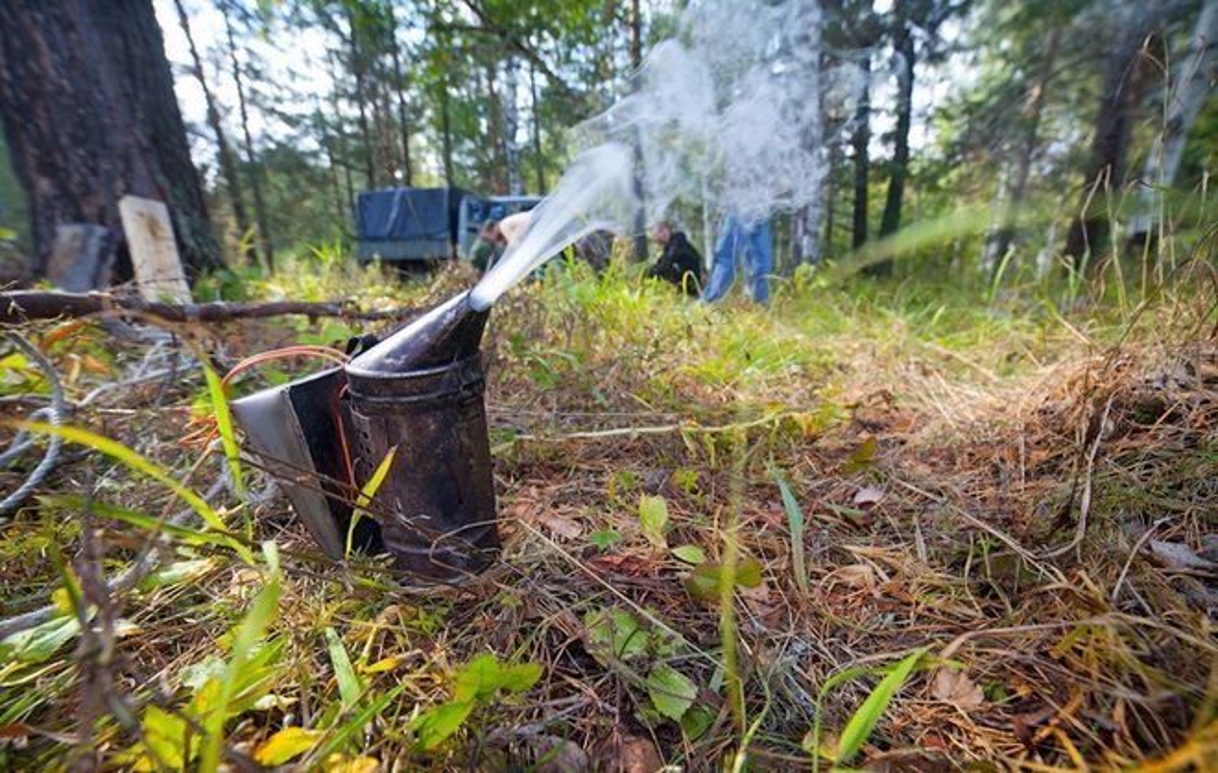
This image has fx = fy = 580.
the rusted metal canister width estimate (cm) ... 9.1
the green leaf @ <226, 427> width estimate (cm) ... 1.0
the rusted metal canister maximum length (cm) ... 17.7
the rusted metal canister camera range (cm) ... 39.4
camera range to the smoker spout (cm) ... 39.3
